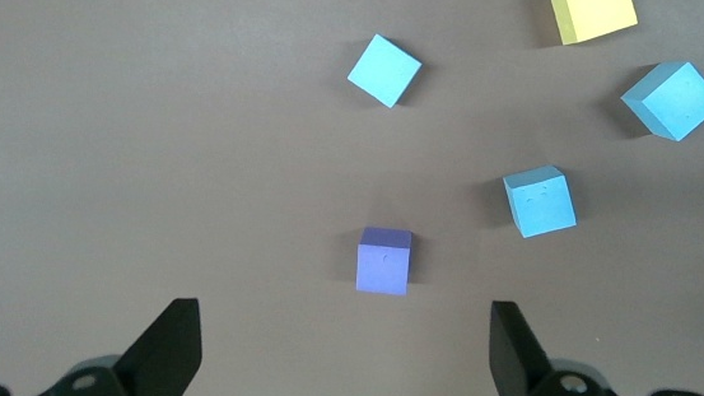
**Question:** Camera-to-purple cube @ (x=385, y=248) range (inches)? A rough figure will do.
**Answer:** It's 23 in away.

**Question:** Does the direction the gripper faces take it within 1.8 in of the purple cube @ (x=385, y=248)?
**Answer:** Nope.

